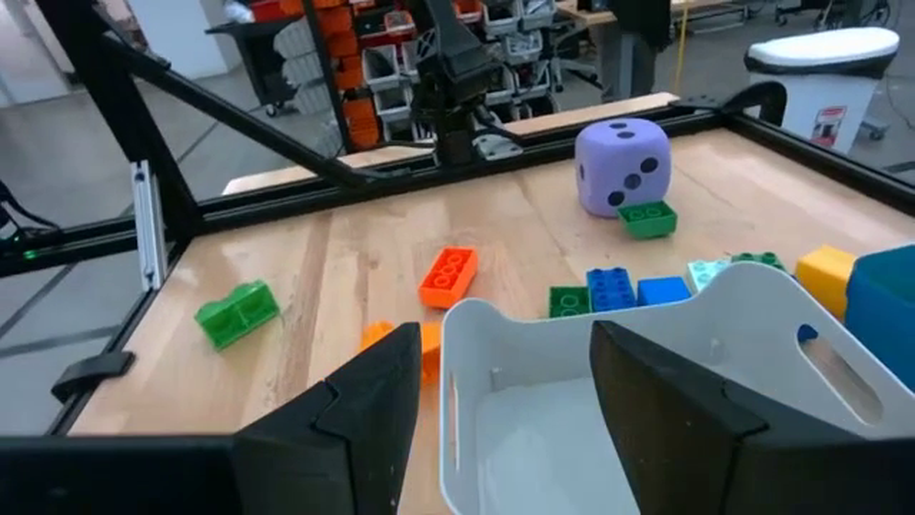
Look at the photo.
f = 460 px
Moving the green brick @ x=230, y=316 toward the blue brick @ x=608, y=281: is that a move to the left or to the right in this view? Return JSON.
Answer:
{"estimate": "right"}
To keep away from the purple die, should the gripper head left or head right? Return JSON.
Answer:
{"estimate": "left"}
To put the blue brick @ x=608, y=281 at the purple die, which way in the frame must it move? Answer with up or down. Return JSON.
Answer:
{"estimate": "up"}
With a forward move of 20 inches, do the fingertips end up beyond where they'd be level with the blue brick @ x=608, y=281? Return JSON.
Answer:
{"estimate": true}
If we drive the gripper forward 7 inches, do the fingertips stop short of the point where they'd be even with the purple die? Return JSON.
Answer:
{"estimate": true}
